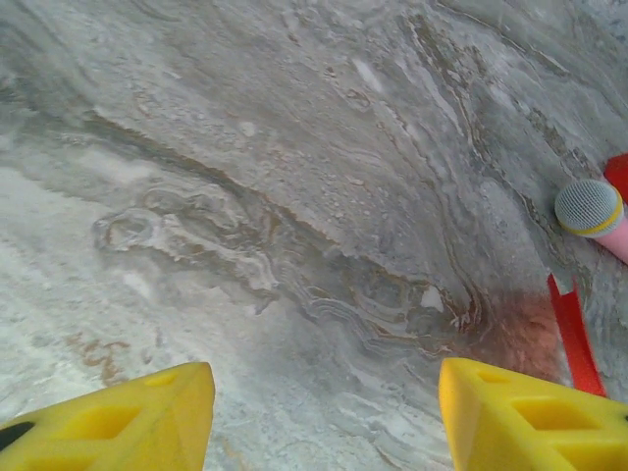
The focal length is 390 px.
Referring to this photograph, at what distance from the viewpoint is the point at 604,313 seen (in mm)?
381

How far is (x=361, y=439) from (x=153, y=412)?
0.210 m

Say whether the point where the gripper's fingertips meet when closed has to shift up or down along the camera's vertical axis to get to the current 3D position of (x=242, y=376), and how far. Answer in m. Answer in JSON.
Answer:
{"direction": "down", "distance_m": 0.045}

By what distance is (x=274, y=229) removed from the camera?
244 mm

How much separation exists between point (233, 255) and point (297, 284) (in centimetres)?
4.5

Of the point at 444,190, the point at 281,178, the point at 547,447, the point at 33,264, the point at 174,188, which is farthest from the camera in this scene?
the point at 444,190

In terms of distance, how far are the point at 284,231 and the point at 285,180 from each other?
3.4 cm

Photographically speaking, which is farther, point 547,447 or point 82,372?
point 82,372

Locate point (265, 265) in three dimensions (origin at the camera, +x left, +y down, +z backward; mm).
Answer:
(33, 18, -237)

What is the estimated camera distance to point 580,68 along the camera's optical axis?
17.56 inches

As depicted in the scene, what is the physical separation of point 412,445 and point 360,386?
0.191 ft

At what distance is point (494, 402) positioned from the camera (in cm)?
6.8

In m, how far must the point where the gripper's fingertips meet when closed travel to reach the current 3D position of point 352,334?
0.165

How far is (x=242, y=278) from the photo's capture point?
22.9cm

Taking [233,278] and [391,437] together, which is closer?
[233,278]

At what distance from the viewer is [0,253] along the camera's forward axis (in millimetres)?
181

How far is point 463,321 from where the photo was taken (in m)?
0.298

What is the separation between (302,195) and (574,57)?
1.330 feet

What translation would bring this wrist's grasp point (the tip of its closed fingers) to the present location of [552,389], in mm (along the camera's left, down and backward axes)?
(-43, -6, 21)

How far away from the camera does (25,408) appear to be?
175mm

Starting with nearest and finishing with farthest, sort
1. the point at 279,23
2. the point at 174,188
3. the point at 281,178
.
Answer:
the point at 174,188 < the point at 281,178 < the point at 279,23

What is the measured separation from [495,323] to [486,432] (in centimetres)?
27.1

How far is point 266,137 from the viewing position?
253 mm

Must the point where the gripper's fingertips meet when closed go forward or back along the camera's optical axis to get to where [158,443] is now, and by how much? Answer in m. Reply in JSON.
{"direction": "back", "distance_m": 0.028}

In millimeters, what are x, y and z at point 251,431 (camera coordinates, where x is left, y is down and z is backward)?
(38, 110, -216)

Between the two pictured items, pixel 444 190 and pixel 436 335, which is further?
pixel 444 190

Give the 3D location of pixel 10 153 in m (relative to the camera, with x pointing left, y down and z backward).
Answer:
(0.154, -0.041, -0.189)
